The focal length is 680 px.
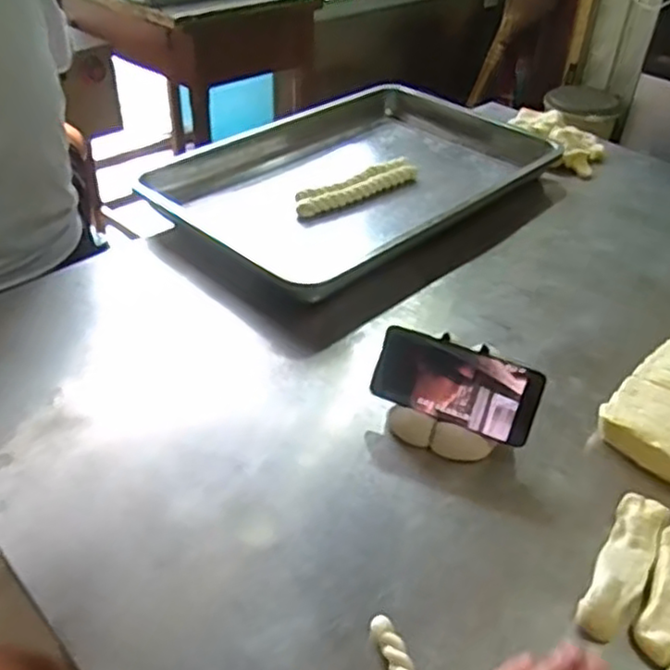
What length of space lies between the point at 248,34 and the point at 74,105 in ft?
1.717

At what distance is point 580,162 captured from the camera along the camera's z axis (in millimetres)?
1188

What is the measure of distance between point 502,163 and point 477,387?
65.0 centimetres

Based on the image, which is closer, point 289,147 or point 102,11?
point 289,147

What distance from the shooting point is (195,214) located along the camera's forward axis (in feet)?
3.522

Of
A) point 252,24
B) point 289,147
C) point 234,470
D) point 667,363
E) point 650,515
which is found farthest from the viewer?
point 252,24

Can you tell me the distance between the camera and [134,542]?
0.603 m

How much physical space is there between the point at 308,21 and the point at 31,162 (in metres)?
0.862

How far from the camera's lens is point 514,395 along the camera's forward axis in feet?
2.161

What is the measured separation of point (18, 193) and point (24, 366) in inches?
13.58

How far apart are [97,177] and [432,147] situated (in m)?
1.712

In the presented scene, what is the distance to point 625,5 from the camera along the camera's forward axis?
237.8 centimetres

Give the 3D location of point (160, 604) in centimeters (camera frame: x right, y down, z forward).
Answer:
(-14.3, 22.1, 55.8)

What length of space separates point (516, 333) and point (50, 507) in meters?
0.552

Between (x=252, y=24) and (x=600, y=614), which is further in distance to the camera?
(x=252, y=24)

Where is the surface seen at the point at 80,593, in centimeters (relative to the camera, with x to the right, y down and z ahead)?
(-21.0, 21.4, 56.5)

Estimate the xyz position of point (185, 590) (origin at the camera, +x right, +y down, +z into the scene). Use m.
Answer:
(-0.124, 0.212, 0.566)

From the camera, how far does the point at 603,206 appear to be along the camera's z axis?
3.314ft

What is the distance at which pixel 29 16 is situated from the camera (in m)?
0.954

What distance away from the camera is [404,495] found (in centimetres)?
63.9

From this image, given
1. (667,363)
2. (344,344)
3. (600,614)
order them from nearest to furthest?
1. (600,614)
2. (667,363)
3. (344,344)

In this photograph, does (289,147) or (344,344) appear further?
(289,147)

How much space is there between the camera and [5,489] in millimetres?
651
